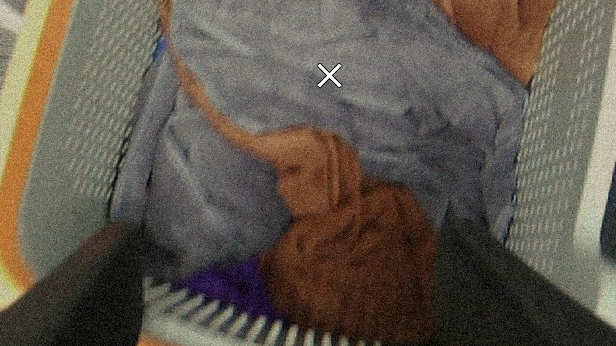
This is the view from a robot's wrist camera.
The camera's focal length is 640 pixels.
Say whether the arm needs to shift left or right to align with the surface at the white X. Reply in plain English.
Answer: Relative to my fingers, the surface at the white X is on my right.
